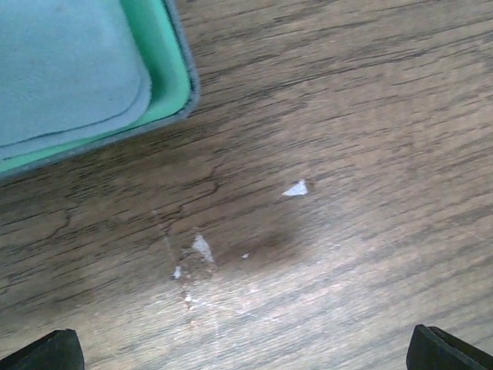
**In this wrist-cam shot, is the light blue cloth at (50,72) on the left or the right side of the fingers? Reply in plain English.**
The side of the gripper that the light blue cloth is on is the left.

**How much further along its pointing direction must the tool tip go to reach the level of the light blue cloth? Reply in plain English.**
In the gripper's forward direction, the gap from the tips to the light blue cloth measures 0.023 meters.

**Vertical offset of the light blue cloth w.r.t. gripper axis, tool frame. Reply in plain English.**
From the hand camera's perspective, the light blue cloth is offset from the gripper centerline by 0.068 meters up.

